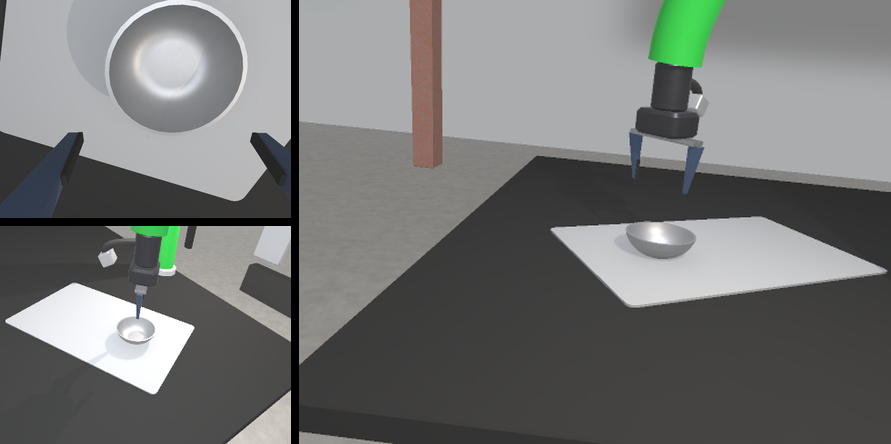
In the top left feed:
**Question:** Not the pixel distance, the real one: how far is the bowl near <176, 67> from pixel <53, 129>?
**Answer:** Looks like 126 millimeters.

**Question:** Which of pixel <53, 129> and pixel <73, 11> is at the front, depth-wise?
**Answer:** Pixel <73, 11> is closer to the camera.

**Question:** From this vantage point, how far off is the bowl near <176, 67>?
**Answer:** About 193 millimeters from the camera.

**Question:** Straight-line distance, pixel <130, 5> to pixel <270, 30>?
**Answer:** They're about 106 millimeters apart.

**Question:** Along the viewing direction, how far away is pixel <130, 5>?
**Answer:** The camera is 176 millimeters from pixel <130, 5>.

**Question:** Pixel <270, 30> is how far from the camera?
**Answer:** Roughly 183 millimeters.

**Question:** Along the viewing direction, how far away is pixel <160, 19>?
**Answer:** Pixel <160, 19> sits about 169 millimeters away.

